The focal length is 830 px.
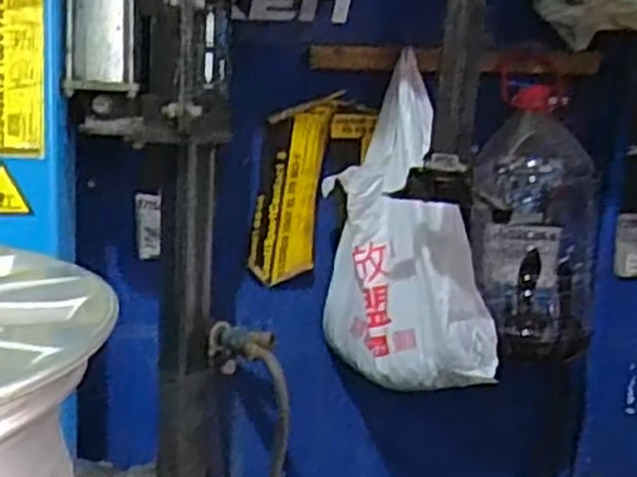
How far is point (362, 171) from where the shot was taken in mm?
1080

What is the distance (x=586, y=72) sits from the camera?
110.6 centimetres

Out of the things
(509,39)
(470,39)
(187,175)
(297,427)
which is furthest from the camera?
(297,427)

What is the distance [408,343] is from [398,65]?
35.3 cm

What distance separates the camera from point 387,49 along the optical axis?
1.079m

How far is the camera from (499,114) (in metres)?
1.083

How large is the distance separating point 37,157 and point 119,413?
17.06 inches

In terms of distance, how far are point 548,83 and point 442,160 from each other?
299 millimetres

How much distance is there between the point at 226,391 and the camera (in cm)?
117.7

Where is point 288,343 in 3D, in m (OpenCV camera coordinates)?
(-0.043, 0.150, 1.187)

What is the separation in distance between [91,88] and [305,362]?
489 mm

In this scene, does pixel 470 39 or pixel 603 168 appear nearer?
pixel 470 39

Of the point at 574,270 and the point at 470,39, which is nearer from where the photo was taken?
the point at 470,39

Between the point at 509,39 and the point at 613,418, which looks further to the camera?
the point at 613,418

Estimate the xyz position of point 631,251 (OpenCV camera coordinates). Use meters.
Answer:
(0.445, 0.019, 1.191)

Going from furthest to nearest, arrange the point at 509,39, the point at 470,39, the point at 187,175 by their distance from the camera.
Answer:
the point at 509,39 > the point at 187,175 > the point at 470,39

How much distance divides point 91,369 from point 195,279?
0.982 ft

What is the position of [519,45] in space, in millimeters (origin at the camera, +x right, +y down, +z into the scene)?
(266, -255, 1104)

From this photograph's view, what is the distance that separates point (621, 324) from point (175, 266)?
2.124ft

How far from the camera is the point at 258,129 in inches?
44.08

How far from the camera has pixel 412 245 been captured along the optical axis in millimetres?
1026

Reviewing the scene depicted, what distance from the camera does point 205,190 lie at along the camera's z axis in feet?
3.310

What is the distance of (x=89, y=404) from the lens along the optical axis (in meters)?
1.202
